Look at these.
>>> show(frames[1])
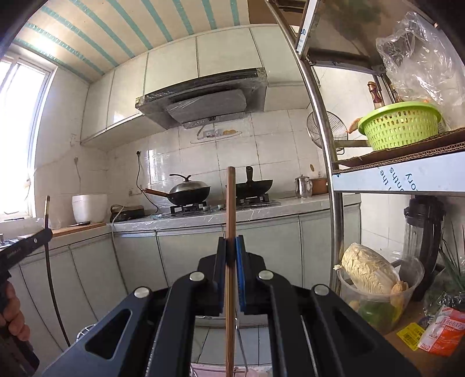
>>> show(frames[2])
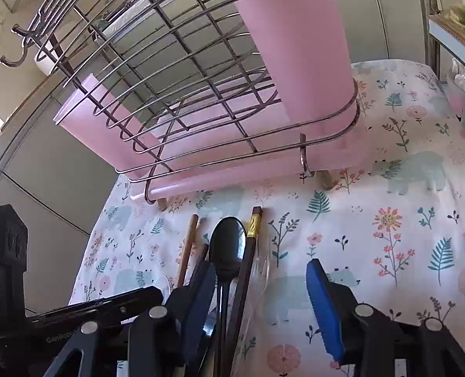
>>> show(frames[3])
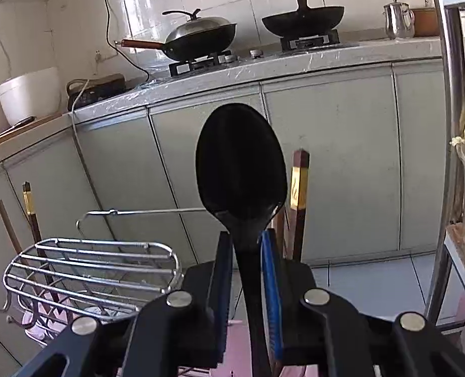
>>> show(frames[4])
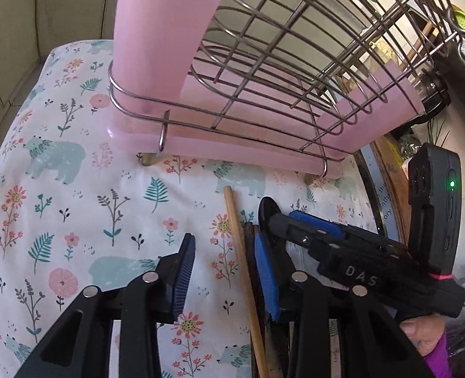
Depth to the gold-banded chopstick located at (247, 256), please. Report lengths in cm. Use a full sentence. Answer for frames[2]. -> The photo places the gold-banded chopstick located at (247, 256) at a depth of 17.9 centimetres.
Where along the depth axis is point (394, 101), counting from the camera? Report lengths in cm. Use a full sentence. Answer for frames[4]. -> The camera sees point (394, 101) at a depth of 13.4 centimetres.
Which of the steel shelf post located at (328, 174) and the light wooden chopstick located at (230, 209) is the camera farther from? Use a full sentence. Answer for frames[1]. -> Out of the steel shelf post located at (328, 174) and the light wooden chopstick located at (230, 209), the one further from the camera is the steel shelf post.
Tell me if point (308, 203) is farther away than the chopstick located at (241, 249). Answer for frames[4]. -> yes
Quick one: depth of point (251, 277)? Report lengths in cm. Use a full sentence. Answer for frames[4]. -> Point (251, 277) appears at a camera distance of 15.6 centimetres.
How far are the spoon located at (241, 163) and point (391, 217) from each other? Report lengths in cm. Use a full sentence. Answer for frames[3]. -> The actual distance between the spoon located at (241, 163) and point (391, 217) is close to 99.1 centimetres.
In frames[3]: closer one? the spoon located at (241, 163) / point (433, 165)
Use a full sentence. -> Measured from the camera, the closer of the spoon located at (241, 163) and point (433, 165) is the spoon located at (241, 163).
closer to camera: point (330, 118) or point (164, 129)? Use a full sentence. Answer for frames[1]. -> The nearer to the camera, of point (330, 118) and point (164, 129), is point (330, 118).
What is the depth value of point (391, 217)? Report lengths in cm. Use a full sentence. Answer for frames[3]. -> Relative to the camera, point (391, 217) sits at a depth of 95.4 centimetres.
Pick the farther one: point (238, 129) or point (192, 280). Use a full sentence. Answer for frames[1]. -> Of the two, point (238, 129) and point (192, 280), the farther is point (238, 129).
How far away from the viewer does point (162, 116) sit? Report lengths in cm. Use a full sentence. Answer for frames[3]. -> The distance between the camera and point (162, 116) comes out to 98.7 centimetres.
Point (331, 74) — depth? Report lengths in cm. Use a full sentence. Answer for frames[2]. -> The range from the camera to point (331, 74) is 12.7 centimetres.
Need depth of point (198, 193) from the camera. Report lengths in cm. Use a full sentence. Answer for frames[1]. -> Point (198, 193) appears at a camera distance of 117.5 centimetres.
